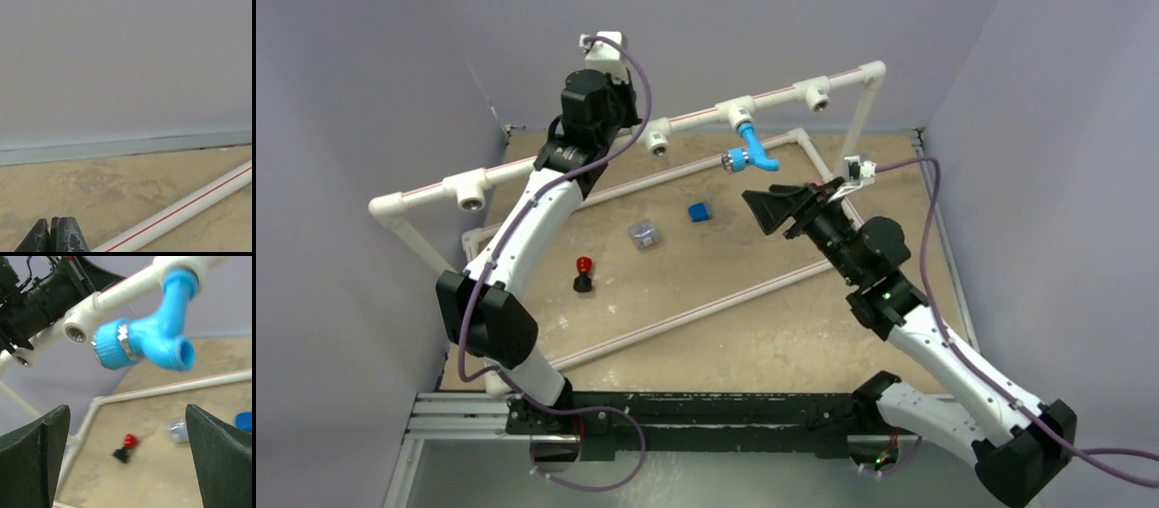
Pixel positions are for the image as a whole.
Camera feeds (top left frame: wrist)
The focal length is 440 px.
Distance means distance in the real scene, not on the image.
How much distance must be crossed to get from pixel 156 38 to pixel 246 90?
173 millimetres

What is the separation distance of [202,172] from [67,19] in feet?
0.93

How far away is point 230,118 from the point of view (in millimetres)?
631

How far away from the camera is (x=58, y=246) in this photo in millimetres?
109

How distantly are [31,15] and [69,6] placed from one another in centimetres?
3.8

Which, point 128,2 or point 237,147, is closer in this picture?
point 128,2

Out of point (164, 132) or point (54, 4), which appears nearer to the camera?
point (54, 4)

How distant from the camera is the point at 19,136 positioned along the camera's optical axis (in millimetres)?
551

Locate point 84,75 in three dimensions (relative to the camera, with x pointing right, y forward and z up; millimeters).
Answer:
(-48, 495, 57)

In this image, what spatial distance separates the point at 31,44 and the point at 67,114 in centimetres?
12.2

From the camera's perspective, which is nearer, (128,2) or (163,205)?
(128,2)

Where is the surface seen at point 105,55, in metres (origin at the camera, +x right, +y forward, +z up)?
(-0.023, 0.478, 0.076)

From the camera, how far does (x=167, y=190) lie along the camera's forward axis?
0.57 meters

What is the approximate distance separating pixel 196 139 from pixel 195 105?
60 millimetres

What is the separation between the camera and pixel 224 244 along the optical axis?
0.53 metres

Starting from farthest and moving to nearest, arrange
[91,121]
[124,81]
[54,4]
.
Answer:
[91,121]
[124,81]
[54,4]

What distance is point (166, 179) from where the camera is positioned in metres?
0.58

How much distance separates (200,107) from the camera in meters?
0.59

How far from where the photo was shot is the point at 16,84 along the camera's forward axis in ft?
1.58

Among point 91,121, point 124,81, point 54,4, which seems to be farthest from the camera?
point 91,121

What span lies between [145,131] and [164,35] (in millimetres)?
166

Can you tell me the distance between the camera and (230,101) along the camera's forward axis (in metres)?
0.60

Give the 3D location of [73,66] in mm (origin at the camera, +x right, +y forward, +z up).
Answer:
(-59, 479, 65)
